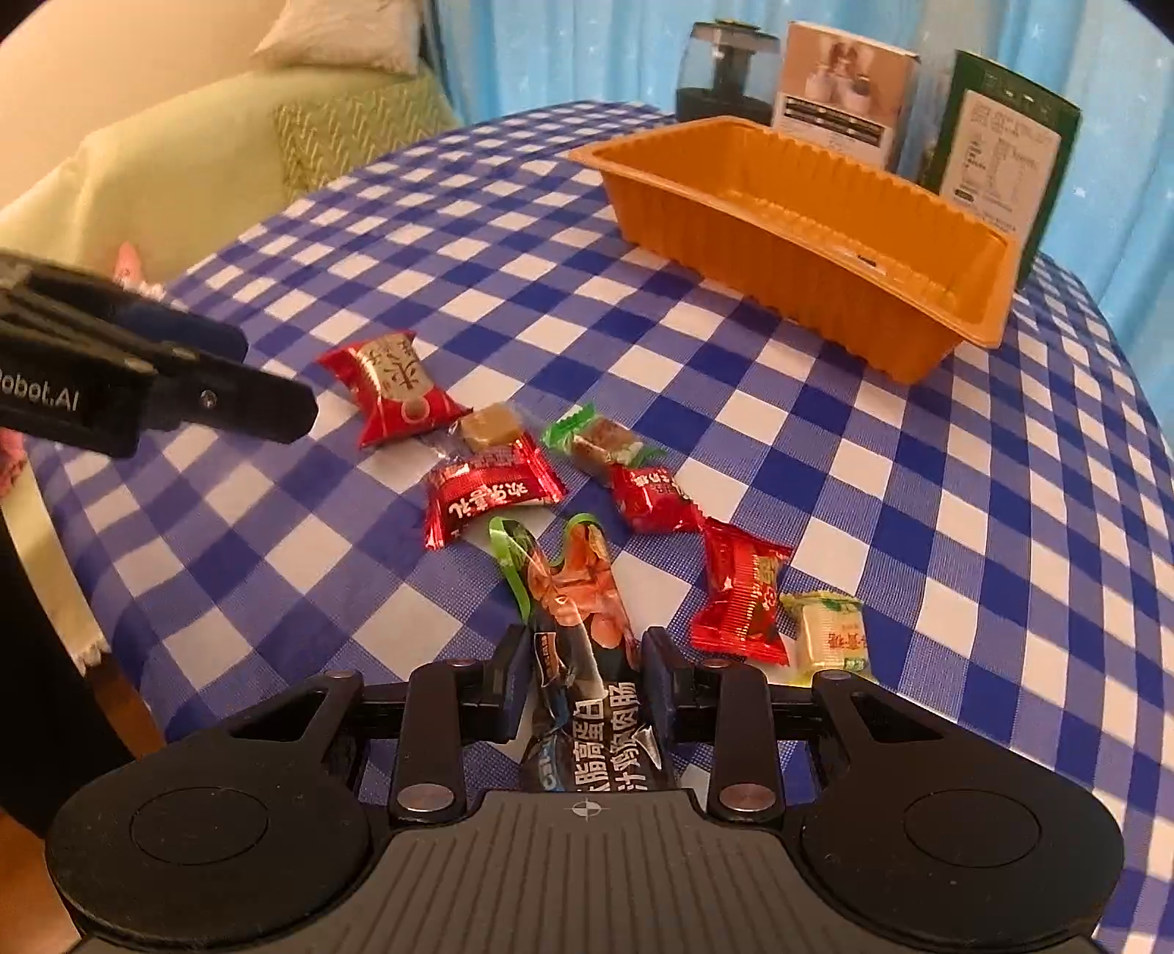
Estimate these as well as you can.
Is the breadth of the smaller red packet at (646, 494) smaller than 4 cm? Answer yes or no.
yes

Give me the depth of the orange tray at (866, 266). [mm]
about 221 mm

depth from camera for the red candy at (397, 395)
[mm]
about 209 mm

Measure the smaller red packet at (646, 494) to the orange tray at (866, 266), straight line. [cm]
about 16.3 cm

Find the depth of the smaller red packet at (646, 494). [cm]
about 18.9 cm

